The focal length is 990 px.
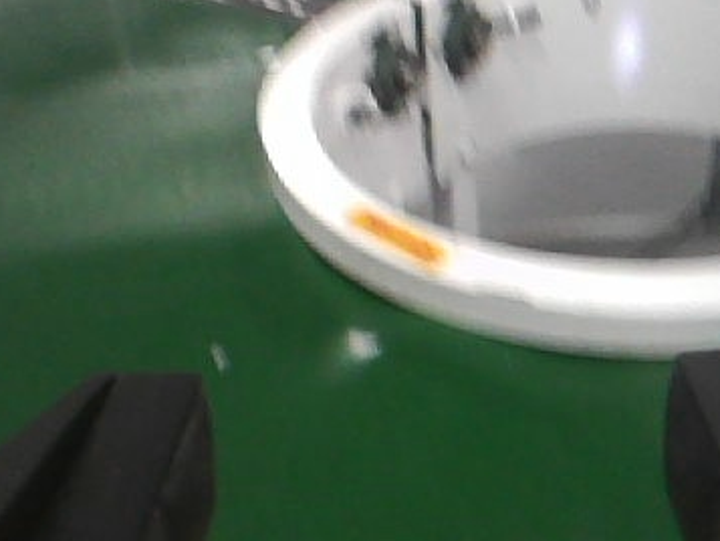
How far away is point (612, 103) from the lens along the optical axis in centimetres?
106.9

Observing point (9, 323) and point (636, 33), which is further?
point (636, 33)

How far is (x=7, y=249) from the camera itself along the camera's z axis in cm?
71.7

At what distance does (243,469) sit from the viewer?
539 millimetres

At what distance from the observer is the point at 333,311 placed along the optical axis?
62.8 centimetres

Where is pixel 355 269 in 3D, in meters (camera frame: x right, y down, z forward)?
(-0.002, -0.001, 0.634)

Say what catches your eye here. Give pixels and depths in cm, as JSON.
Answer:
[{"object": "green belt", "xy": [19, 198], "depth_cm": 76.6}]

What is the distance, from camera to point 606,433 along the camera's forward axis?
1.738 ft

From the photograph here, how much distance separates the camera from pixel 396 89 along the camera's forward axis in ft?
2.97

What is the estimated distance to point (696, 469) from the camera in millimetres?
109

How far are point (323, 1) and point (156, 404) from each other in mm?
950

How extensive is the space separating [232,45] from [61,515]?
0.89m

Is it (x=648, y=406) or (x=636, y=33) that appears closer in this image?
(x=648, y=406)

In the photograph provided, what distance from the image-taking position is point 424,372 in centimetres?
57.9

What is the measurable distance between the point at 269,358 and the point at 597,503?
0.21m

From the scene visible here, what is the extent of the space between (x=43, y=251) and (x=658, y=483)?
0.44 metres

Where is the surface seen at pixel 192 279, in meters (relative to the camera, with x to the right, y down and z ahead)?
(-0.109, 0.005, 0.668)

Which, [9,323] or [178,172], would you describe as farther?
[178,172]
